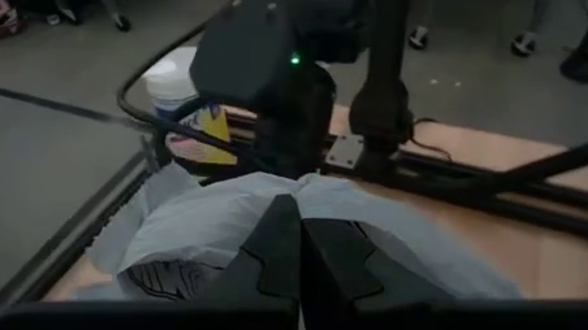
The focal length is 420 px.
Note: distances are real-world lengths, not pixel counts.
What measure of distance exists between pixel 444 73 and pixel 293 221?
2585mm

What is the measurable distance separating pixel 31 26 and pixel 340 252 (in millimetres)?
4567

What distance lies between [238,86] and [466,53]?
268.0 cm

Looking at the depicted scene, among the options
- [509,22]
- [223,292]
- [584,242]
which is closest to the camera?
[223,292]

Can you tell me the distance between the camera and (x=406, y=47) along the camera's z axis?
8.944 ft

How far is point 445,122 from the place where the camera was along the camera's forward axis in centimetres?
215.5

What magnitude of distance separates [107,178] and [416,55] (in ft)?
6.412

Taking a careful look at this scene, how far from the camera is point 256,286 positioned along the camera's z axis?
0.063 metres

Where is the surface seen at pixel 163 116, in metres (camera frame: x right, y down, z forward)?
(-0.205, -0.076, 0.641)

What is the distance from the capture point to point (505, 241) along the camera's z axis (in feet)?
1.990

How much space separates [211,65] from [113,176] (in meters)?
2.066

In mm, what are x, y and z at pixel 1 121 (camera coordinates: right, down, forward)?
(-1908, -282, 2580)

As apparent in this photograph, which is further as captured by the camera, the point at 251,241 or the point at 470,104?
the point at 470,104

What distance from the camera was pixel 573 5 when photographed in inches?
115.49

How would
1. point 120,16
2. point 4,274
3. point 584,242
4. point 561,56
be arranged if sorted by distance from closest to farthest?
point 584,242, point 4,274, point 561,56, point 120,16

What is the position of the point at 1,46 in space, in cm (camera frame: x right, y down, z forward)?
(-257.2, -104.5, 344.3)

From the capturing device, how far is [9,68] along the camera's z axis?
3.125 meters

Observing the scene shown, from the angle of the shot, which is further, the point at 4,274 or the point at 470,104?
the point at 470,104

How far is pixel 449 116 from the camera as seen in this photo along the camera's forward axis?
218.8 centimetres

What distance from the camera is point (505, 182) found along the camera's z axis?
0.598 meters

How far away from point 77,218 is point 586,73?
8.736 ft

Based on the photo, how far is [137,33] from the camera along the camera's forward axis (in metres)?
3.355

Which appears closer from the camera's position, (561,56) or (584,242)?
(584,242)
